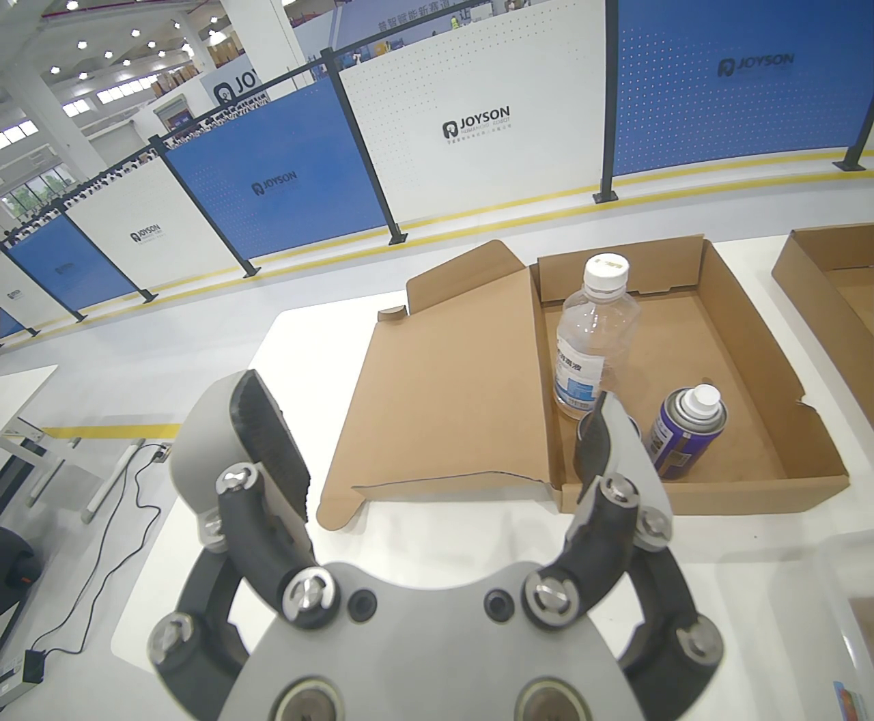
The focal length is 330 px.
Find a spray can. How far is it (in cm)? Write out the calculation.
Location: (693, 416)
Edge pixels: (660, 409), (706, 448)
Apparent span = √((706 - 660)² + (448 - 409)²) = 60 px
Actual span ≈ 4.4 cm
Distance = focal length × actual span / apparent span = 330 × 4.4 / 60 = 24.2 cm
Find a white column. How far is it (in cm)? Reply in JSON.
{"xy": [262, 26], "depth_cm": 218.1}
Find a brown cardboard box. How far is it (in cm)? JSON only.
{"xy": [453, 406], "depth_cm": 37.3}
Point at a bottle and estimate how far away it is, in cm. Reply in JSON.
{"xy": [599, 319], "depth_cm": 25.3}
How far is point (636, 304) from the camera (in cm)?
25.9
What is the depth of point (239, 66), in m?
2.44
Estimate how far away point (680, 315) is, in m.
0.41
